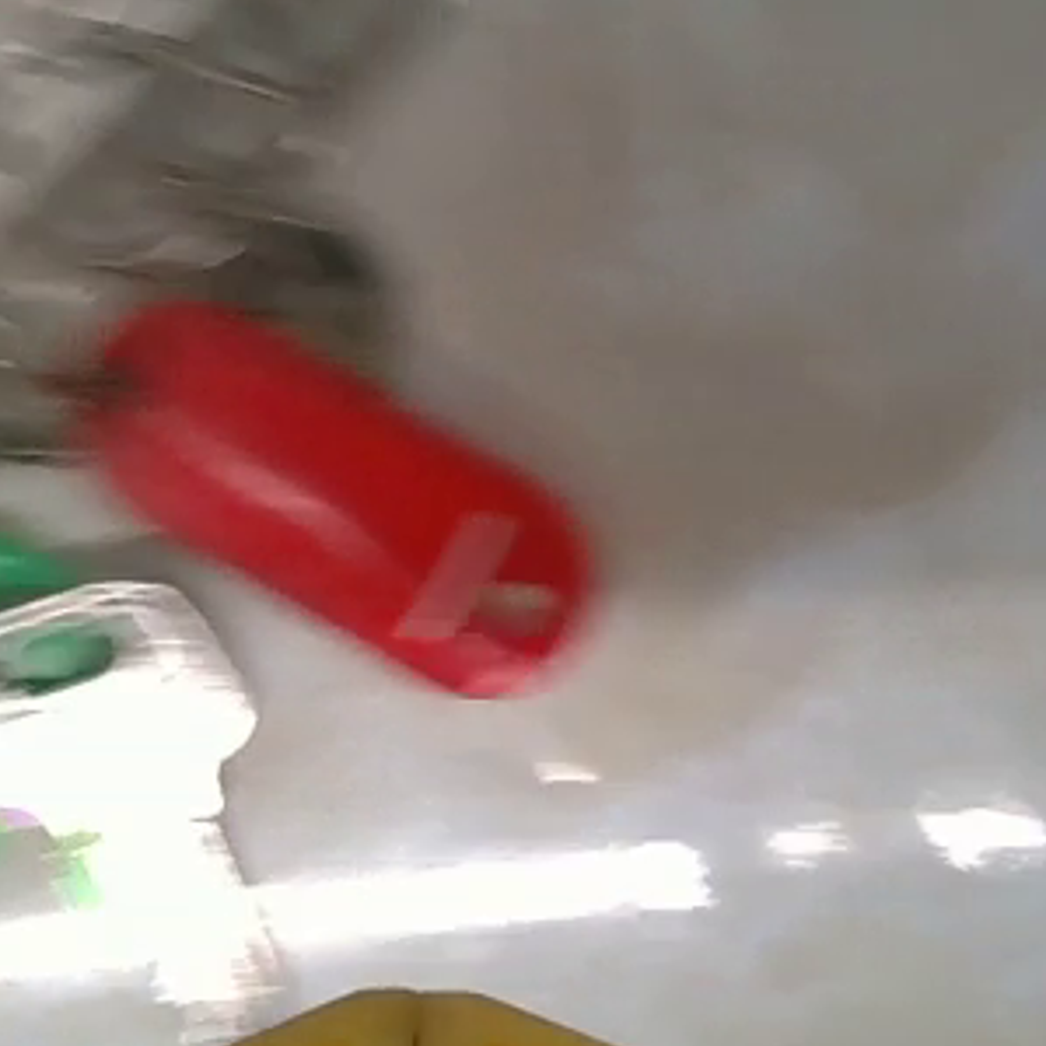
Operator: If the red key @ (260, 453) swapped spots with whatever lies at the centre of the frame, would the centre item head right or left? Return JSON.
Robot: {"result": "left"}
Operator: Suppose two grippers wait at opposite side edges of the image. Which one, left or right, has the longer reach to the red key @ (260, 453)? Return JSON.
Robot: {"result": "right"}
